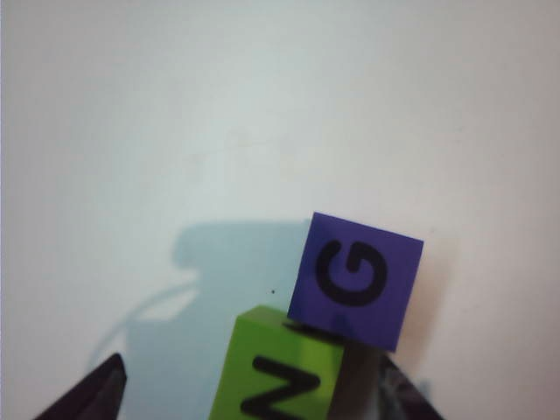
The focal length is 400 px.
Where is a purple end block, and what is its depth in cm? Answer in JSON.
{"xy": [359, 269], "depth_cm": 17.5}
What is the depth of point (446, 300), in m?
0.216
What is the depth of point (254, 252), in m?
0.233
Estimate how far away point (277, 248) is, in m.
0.232
